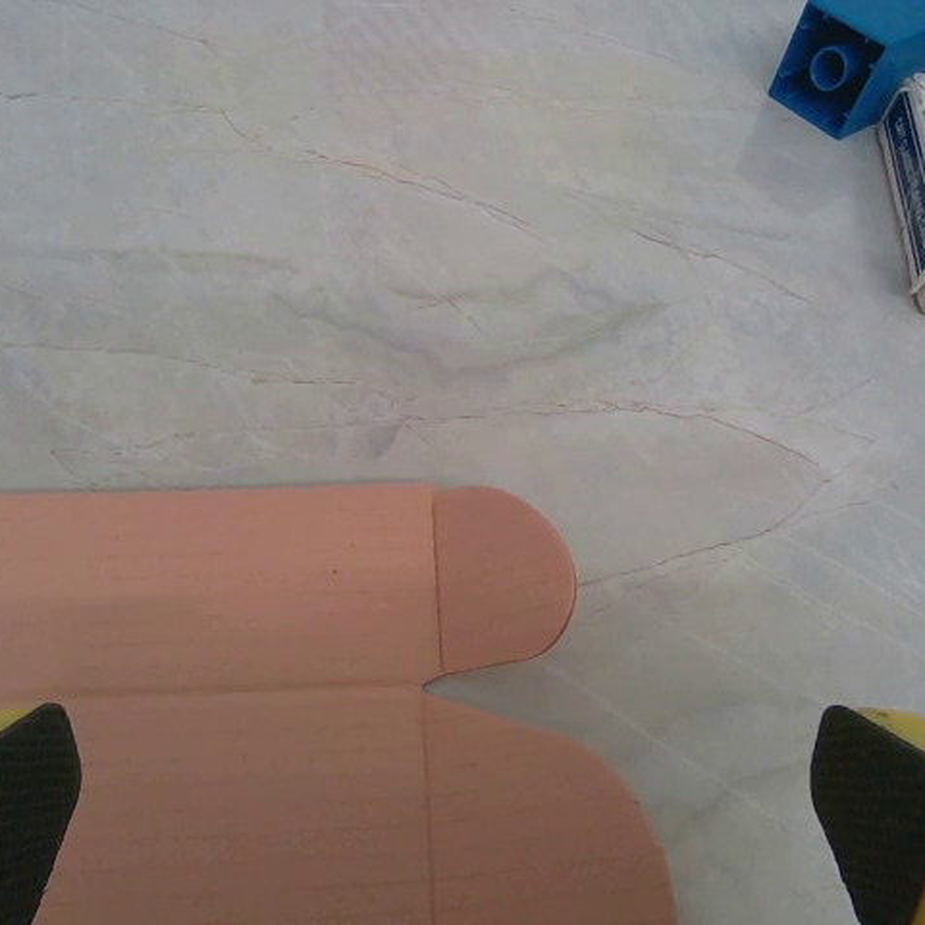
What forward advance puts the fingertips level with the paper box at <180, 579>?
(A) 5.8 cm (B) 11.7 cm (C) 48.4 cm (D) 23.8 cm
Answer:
(A)
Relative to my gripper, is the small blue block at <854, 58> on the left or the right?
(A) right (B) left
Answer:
(A)
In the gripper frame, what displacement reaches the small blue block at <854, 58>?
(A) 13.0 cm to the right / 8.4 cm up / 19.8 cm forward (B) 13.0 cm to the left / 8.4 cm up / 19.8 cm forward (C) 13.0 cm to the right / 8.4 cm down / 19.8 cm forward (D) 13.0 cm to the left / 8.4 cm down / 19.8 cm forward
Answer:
(A)
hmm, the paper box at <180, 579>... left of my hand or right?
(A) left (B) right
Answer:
(A)
